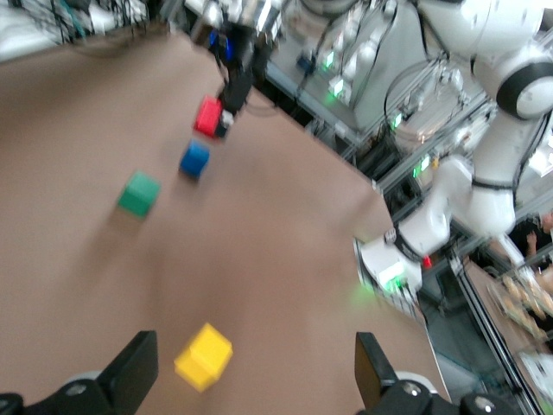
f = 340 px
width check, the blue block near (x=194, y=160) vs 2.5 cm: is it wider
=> yes
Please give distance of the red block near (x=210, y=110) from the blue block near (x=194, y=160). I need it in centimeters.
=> 18.4 cm
